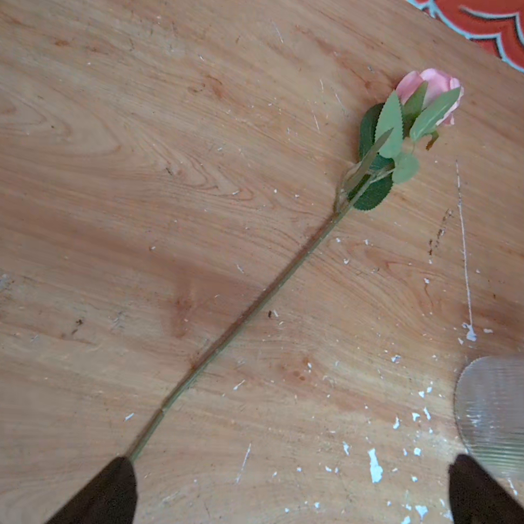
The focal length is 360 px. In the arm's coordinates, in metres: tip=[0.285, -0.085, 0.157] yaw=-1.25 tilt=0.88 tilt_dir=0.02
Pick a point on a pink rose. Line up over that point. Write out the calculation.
Pink rose: at (430, 96)
Where the gripper would land: (204, 442)
Offset right in the picture ≈ 0.177 m
Offset up in the picture ≈ 0.270 m
Picture right, in the arm's axes = (cos(yaw), sin(yaw)) = (cos(-1.25), sin(-1.25)) = (0.315, -0.949)
Picture up, in the arm's axes = (-sin(yaw), cos(yaw)) = (0.949, 0.315)
Move = offset right × picture right + offset up × picture up = 0.177 × (0.315, -0.949) + 0.270 × (0.949, 0.315) = (0.312, -0.083) m
Target = tip + move = (0.285, -0.085) + (0.312, -0.083) = (0.597, -0.168) m
Length of the move = √(0.312² + (-0.083)²) = 0.323 m
Lined up already (within 0.02 m)? 0.323 ≥ 0.02, so no
